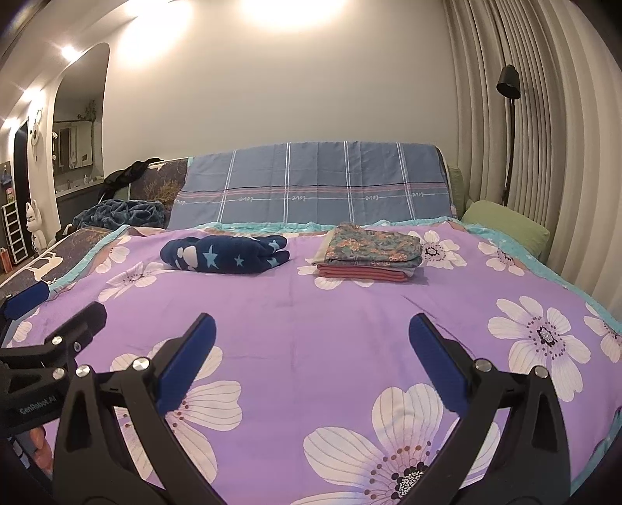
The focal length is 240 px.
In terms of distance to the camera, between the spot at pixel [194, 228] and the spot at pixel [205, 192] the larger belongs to the spot at pixel [205, 192].
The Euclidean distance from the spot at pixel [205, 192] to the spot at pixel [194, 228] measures twenty-six centimetres.
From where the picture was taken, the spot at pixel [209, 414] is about twenty centimetres away.
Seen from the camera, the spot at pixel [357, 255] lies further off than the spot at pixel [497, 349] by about twenty-four centimetres.
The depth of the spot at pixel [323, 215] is one hundred twelve centimetres.
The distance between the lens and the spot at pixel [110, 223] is eighty-nine centimetres.
